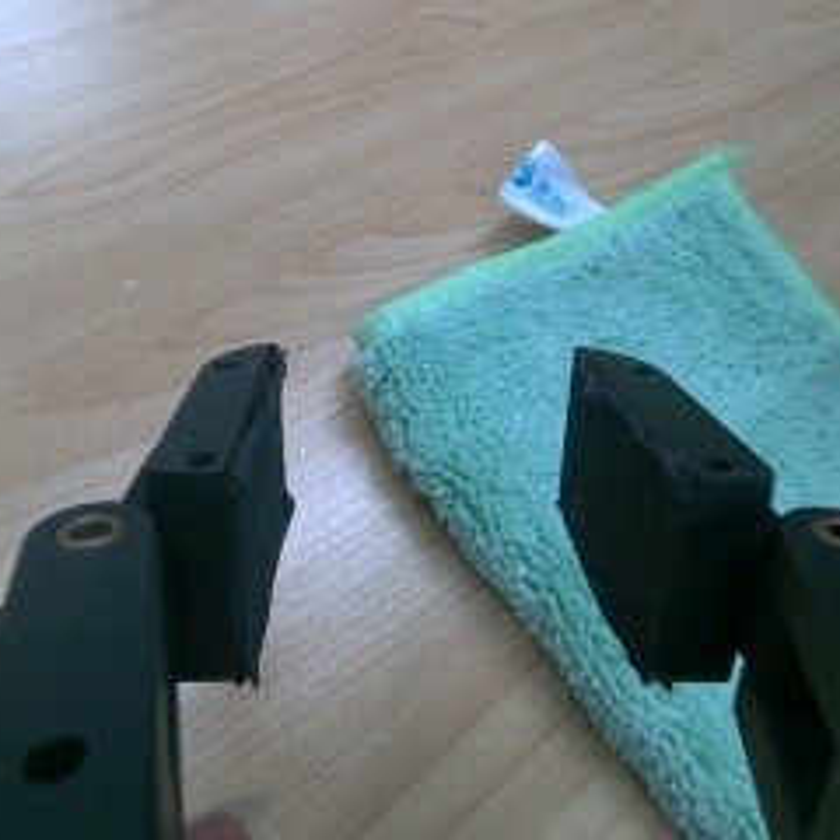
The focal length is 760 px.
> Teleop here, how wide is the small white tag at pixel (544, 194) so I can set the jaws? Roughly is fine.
Looks like 2cm.
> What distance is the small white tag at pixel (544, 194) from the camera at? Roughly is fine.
That's 20cm.
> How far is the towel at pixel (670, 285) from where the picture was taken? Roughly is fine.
Its depth is about 20cm.
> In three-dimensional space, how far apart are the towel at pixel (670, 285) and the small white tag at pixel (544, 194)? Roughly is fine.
Around 4cm.
